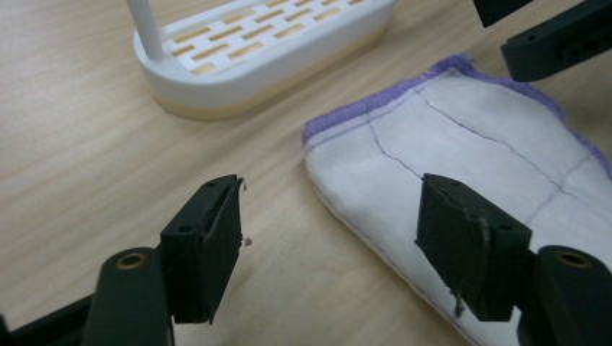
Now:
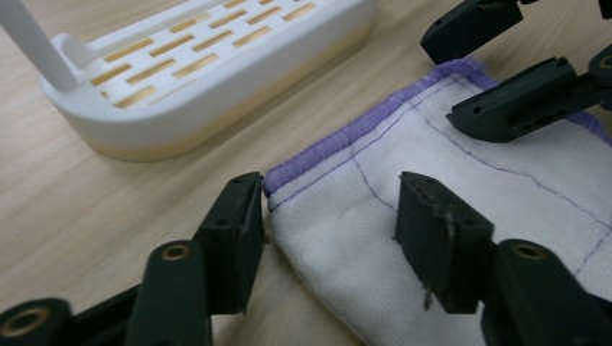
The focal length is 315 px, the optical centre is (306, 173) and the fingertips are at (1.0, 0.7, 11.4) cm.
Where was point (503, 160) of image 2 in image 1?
[488, 130]
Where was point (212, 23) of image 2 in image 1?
[257, 18]
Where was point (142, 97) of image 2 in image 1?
[206, 69]
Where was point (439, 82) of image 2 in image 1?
[438, 75]
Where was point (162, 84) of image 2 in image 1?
[220, 62]
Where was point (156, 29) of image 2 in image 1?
[213, 20]
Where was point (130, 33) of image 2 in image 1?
[194, 22]
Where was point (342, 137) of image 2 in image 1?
[362, 106]
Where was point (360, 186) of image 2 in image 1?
[373, 143]
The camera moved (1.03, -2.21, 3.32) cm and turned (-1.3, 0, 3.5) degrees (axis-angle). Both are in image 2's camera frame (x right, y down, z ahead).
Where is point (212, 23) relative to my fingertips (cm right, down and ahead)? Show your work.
Same point in image 1: (257, 18)
Lens distortion: small
Corrected for the turn = (257, 18) rotated by (1.3, 0, -3.5) degrees = (247, 12)
Parallax in x = 247 − 212 = 35 px
Pixels from centre = 247 − 306 = -59 px
Depth = (focal length × move right − pixels from centre × move ahead) / parallax = (315 × 1.03 − (-59) × 3.32) / 35 = (324.45 − (-195.88)) / 35 = 520.33 / 35 = 14.9 cm
Right of the camera = (x − centre x) × depth / focal length = (212 − 306) × 14.9 / 315 = -4.4 cm
Down from the camera = (y − centre y) × depth / focal length = (23 − 173) × 14.9 / 315 = -7.1 cm
Offset = (right, down, depth) − fingertips = (-4.4, -7.1, 14.9) − (1.0, 0.7, 11.4) = (-5.4, -7.8, 3.5) cm
If I closed now, would that point be between the fingertips? no
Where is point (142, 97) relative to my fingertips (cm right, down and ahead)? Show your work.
Same point in image 1: (206, 69)
Lens distortion: small
Corrected for the turn = (206, 69) rotated by (1.3, 0, -3.5) degrees = (199, 67)
Parallax in x = 199 − 142 = 57 px
Pixels from centre = 199 − 306 = -107 px
Depth = (focal length × move right − pixels from centre × move ahead) / parallax = (315 × 1.03 − (-107) × 3.32) / 57 = (324.45 − (-355.24)) / 57 = 679.69 / 57 = 11.9 cm
Right of the camera = (x − centre x) × depth / focal length = (142 − 306) × 11.9 / 315 = -6.2 cm
Down from the camera = (y − centre y) × depth / focal length = (97 − 173) × 11.9 / 315 = -2.9 cm
Offset = (right, down, depth) − fingertips = (-6.2, -2.9, 11.9) − (1.0, 0.7, 11.4) = (-7.2, -3.6, 0.5) cm
If I closed now, would that point be between the fingertips? no
